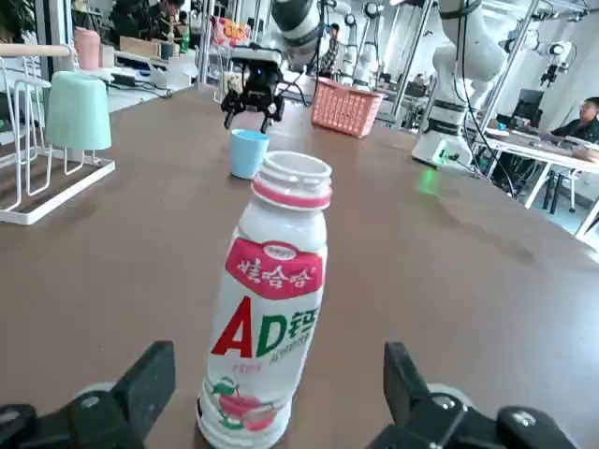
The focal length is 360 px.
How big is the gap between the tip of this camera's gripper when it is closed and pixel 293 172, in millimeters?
78

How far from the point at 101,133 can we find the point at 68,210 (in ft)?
0.36

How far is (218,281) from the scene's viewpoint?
40.8 centimetres

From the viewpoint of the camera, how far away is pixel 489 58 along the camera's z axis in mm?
1054

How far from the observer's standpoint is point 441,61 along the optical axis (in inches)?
45.98

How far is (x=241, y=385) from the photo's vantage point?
211 millimetres

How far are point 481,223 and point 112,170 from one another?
750 mm

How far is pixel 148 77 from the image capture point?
1622 millimetres

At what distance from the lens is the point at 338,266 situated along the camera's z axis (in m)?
0.50

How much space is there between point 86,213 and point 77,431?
1.501 feet

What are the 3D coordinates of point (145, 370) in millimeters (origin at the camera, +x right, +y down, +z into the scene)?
(-50, 45, 116)

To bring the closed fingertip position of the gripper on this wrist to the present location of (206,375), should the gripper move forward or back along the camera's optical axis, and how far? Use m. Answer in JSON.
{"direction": "forward", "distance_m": 0.074}

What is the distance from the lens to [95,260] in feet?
1.29

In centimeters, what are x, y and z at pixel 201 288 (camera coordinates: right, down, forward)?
(-10.7, 6.3, 39.0)

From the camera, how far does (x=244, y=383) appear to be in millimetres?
210

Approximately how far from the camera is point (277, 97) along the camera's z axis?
0.87 m

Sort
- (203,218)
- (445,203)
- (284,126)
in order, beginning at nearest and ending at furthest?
(203,218) < (445,203) < (284,126)

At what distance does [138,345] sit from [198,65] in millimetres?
1669

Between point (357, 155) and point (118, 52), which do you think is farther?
point (118, 52)

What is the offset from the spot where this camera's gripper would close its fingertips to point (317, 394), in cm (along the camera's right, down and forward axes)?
(2.2, 8.6, 14.4)

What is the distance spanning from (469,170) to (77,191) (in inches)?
45.94

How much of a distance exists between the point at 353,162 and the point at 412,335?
2.360 ft

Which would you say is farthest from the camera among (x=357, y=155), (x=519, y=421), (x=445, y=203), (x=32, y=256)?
(x=357, y=155)

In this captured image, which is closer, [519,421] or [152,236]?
[519,421]

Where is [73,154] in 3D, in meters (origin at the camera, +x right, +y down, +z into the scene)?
(-0.374, -0.123, 0.592)

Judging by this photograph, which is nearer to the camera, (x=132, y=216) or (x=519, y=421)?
(x=519, y=421)

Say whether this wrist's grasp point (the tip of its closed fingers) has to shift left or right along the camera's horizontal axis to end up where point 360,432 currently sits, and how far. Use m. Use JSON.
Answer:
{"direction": "right", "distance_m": 0.054}
